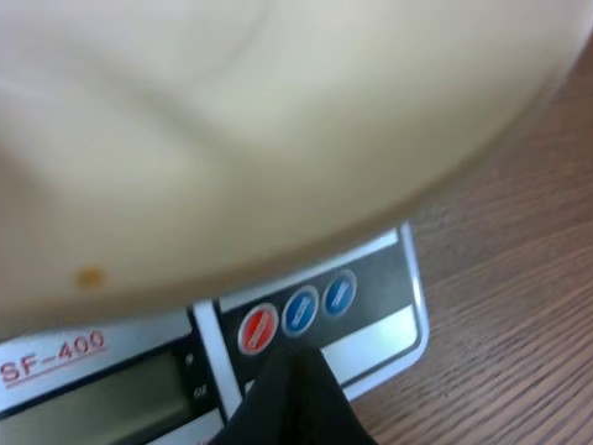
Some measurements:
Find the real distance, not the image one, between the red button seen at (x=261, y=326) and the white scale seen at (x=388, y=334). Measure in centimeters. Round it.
approx. 5 centimeters
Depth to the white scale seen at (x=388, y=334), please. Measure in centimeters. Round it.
approx. 14 centimeters
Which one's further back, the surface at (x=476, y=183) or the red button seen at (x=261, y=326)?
the surface at (x=476, y=183)
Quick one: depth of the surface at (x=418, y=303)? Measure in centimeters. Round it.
approx. 14 centimeters
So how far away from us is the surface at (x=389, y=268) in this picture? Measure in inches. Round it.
approx. 5 inches
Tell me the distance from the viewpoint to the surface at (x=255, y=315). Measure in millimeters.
approx. 118 millimeters
